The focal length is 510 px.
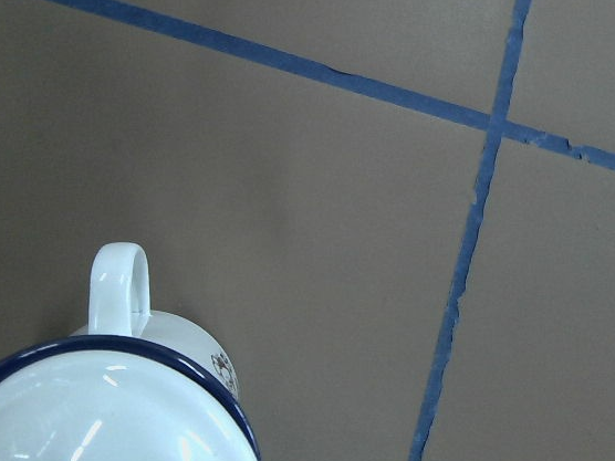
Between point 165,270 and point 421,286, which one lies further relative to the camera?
point 421,286

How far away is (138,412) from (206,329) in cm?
11.5

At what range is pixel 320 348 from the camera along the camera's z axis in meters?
0.278

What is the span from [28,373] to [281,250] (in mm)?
141

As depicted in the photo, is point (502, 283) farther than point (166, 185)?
Yes

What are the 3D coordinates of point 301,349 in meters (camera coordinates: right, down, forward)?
(-0.003, 0.065, 0.276)

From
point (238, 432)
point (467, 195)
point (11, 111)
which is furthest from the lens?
point (467, 195)

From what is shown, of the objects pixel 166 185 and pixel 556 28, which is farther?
pixel 556 28

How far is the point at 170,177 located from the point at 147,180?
0.011 metres

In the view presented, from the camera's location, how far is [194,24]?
26.4 cm

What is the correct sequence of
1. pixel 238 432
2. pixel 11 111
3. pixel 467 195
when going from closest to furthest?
pixel 238 432, pixel 11 111, pixel 467 195

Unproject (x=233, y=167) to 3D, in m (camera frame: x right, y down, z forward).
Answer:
(-0.038, -0.033, 0.269)

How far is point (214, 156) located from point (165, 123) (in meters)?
0.029

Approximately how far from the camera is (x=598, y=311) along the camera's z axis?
0.303m

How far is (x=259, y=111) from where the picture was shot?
0.270 metres

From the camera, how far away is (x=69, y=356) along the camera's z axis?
0.159 meters

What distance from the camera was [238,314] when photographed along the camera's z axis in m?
0.271

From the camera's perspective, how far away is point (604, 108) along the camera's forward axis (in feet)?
0.983

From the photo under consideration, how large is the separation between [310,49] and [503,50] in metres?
0.111

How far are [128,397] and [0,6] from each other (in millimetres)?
207

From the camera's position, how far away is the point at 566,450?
302 millimetres

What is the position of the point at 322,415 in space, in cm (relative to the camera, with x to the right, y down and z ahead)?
(0.8, 10.1, 27.9)

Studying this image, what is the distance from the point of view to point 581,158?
29.9cm
